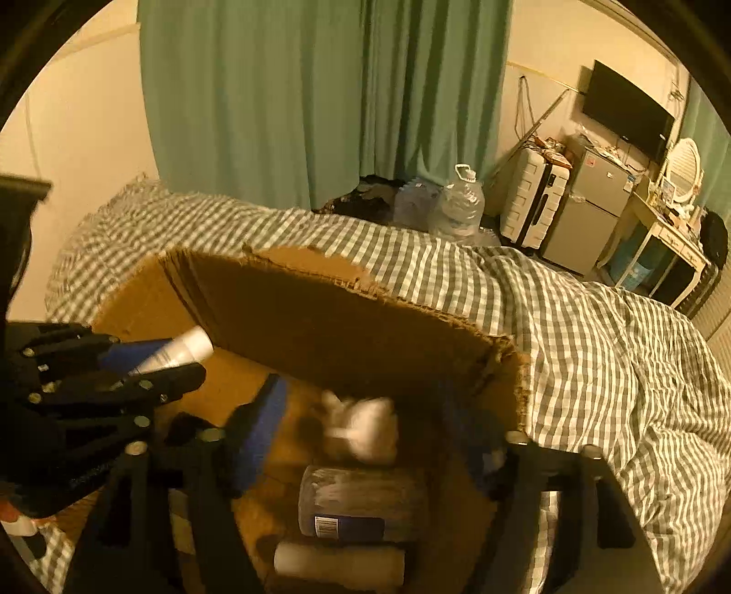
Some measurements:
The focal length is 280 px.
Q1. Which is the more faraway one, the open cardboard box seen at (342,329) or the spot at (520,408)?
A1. the open cardboard box seen at (342,329)

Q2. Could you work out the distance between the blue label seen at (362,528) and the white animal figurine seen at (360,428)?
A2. 79 mm

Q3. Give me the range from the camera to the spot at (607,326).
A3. 304 mm

